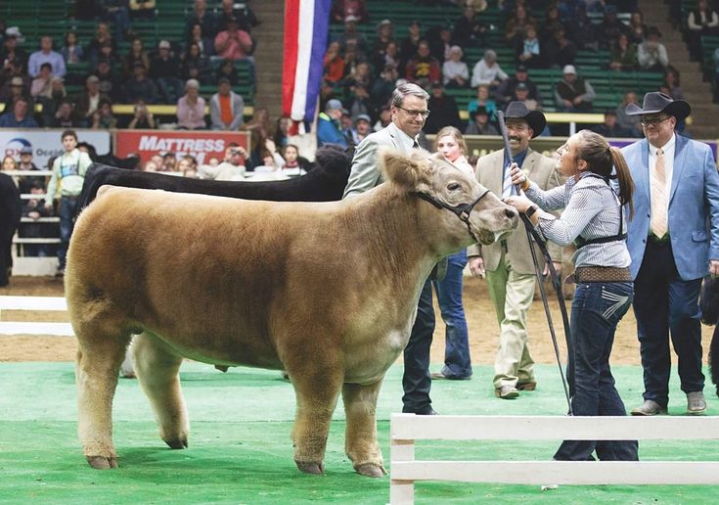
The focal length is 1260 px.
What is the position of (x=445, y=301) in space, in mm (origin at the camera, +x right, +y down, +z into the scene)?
(764, 438, 11164)

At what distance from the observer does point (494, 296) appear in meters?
10.7

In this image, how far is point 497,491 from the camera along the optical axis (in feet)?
21.8

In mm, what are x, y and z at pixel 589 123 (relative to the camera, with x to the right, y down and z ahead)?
(4369, -2445, 23906)

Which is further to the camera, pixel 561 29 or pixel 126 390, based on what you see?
pixel 561 29

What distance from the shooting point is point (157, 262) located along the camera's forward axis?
23.4 ft

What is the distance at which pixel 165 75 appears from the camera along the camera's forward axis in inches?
975

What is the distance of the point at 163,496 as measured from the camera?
6355 mm

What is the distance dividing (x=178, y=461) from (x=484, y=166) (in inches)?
167

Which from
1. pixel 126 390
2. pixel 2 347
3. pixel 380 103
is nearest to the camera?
pixel 126 390

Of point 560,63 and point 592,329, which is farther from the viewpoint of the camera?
point 560,63

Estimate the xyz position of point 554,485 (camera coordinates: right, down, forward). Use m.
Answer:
(1.01, 1.21, 6.54)

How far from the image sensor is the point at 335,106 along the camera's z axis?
20.7 meters

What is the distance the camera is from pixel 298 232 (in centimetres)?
701

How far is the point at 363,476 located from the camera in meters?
7.03

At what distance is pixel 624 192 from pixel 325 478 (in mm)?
2327

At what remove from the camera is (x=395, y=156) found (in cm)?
697

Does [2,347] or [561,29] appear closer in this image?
[2,347]

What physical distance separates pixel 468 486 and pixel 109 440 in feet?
6.75

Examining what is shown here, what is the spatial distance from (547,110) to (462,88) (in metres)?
1.75

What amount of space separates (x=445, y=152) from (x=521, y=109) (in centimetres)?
71

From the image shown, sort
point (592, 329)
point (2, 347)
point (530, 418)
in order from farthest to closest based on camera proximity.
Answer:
point (2, 347), point (592, 329), point (530, 418)

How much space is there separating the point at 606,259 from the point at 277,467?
222 cm
